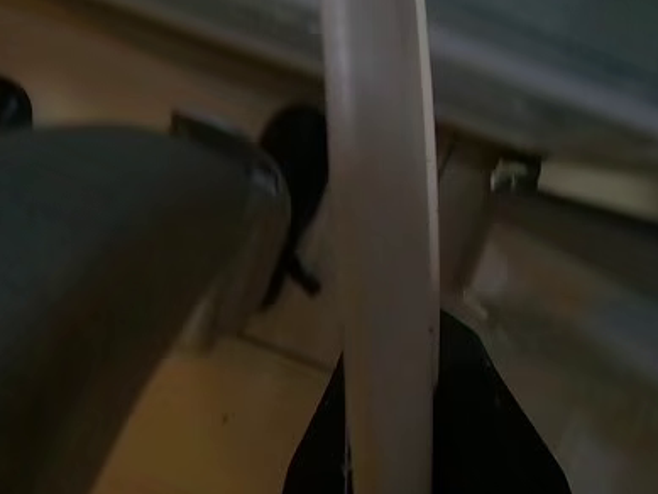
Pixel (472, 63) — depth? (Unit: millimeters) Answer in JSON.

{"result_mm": 312}

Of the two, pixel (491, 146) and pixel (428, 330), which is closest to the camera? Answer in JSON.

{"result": "pixel (428, 330)"}

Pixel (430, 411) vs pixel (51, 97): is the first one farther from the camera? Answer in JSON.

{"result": false}

